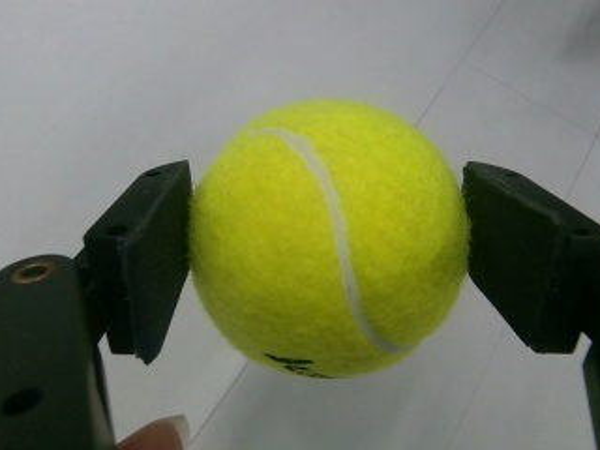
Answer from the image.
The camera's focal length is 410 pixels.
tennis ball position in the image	(329, 240)
